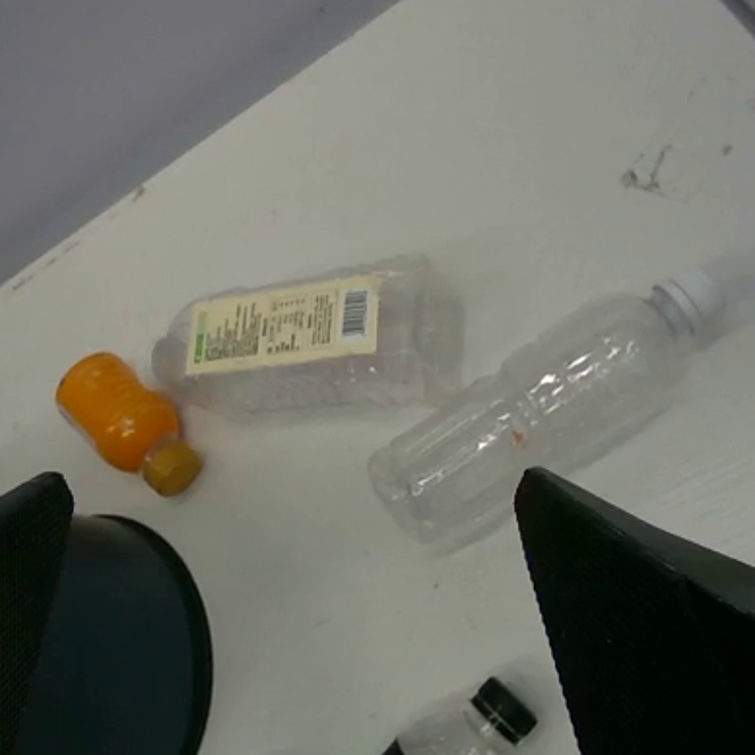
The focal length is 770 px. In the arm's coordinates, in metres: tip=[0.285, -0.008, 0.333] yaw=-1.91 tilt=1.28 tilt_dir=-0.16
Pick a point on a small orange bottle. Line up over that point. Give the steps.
Small orange bottle: at (132, 424)
Where the gripper would land: (601, 589)
Offset right in the image ≈ -0.292 m
Offset up in the image ≈ 0.123 m
Image right, in the arm's axes = (cos(yaw), sin(yaw)) = (cos(-1.91), sin(-1.91)) = (-0.333, -0.943)
Image up, in the arm's axes = (-sin(yaw), cos(yaw)) = (0.943, -0.333)
Move = offset right × image right + offset up × image up = -0.292 × (-0.333, -0.943) + 0.123 × (0.943, -0.333) = (0.213, 0.234) m
Goal = tip + move = (0.285, -0.008) + (0.213, 0.234) = (0.498, 0.226) m
Distance to move = √(0.213² + 0.234²) = 0.316 m
Already lined up (within 0.02 m)? 0.316 ≥ 0.02, so no
